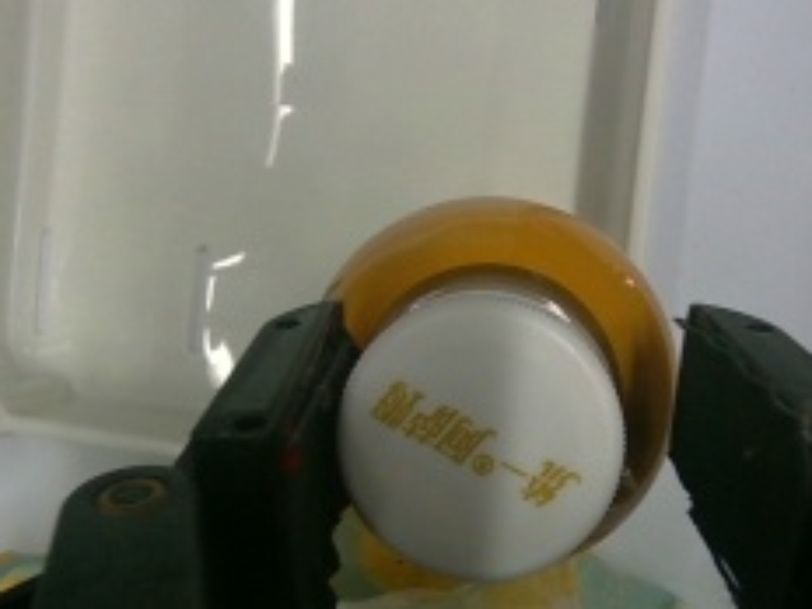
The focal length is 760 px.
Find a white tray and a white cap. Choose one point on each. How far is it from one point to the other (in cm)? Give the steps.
White tray: at (229, 85), depth ≈ 24.3 cm
White cap: at (484, 421), depth ≈ 8.5 cm
Gap in the image plane ≈ 11.7 cm
Depth gap = 24.3 - 8.5 = 15.8 cm
Total distance = √(gap in the image plane² + depth gap²) = √(11.7² + 15.8²) = 19.7 cm
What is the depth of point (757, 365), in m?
0.086
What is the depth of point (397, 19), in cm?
23.9
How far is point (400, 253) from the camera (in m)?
0.103
